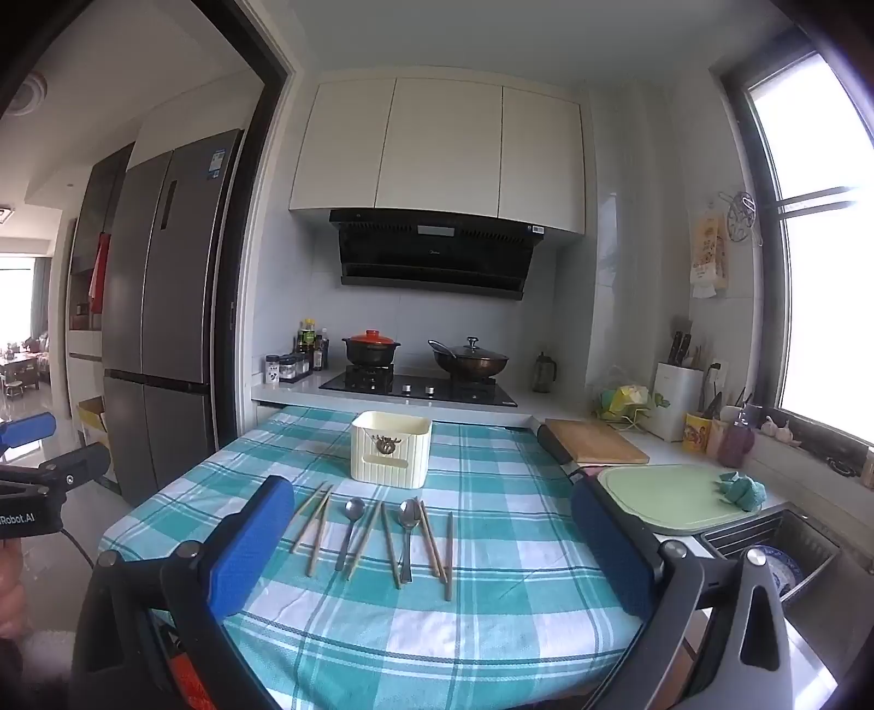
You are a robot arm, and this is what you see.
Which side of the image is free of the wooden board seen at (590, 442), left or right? left
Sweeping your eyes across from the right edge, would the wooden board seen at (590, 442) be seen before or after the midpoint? before
